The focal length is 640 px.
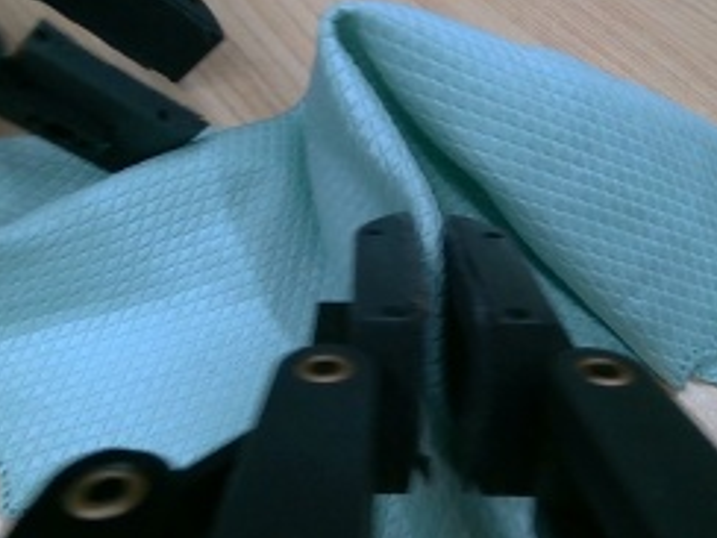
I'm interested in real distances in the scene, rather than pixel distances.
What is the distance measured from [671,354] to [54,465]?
0.117m

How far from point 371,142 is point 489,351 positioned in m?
0.048

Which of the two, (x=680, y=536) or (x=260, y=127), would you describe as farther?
(x=260, y=127)

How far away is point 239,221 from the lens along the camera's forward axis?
0.144 metres

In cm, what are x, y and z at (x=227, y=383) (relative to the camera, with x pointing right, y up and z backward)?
(-2.6, -2.2, -12.7)

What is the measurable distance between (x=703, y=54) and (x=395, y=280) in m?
0.149

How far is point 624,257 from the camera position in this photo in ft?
0.397

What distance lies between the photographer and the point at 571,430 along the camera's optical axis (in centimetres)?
6.3

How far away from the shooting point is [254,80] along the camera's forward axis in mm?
180

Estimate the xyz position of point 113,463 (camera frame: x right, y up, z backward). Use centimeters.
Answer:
(-2.3, -1.8, -6.2)

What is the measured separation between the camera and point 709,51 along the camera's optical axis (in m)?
0.180

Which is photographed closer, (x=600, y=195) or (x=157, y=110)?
(x=600, y=195)

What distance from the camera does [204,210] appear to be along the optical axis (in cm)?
14.3

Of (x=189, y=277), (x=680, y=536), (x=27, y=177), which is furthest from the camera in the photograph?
(x=27, y=177)

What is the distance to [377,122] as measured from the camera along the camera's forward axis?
11.2 centimetres

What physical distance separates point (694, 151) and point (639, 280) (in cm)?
3.1

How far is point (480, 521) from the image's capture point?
0.096m

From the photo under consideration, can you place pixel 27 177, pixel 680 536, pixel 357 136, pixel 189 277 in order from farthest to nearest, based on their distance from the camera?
pixel 27 177 → pixel 189 277 → pixel 357 136 → pixel 680 536

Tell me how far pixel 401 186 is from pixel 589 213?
39 millimetres

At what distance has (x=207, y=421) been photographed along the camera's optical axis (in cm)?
12.1

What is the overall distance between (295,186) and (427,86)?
4.4cm

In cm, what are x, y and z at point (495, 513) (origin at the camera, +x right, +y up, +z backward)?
(2.0, -3.6, -9.5)
